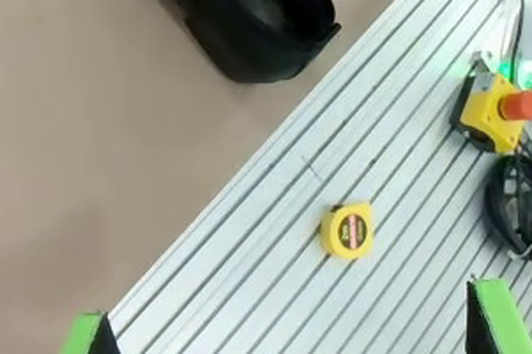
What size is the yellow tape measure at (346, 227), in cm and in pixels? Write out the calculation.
Physical size ≈ 6.0 cm
Opposite edges: (346, 204), (346, 259)
Size in the image = 259 − 204 = 55 px
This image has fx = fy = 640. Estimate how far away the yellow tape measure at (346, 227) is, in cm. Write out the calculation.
Depth = focal length × physical size / size in the image = 640 × 6.0 / 55 = 69.8 cm
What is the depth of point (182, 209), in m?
0.467
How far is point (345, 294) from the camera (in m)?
0.715
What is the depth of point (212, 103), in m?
0.485
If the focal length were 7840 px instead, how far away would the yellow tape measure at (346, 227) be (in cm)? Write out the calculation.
Depth = focal length × physical size / size in the image = 7840 × 6.0 / 55 = 855.3 cm
